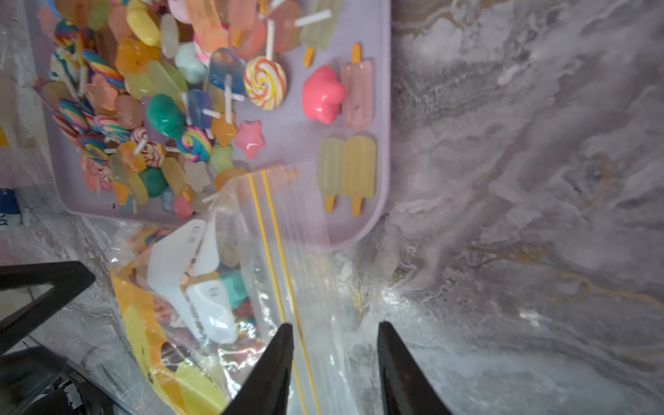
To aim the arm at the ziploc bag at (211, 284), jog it 2.1 in left and 0.5 in up.
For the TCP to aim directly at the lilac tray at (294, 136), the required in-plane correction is 0.9 in left and 2.4 in up.
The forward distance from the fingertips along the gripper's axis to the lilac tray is 2.8 in.
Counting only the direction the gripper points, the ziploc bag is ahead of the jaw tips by 0.5 in.
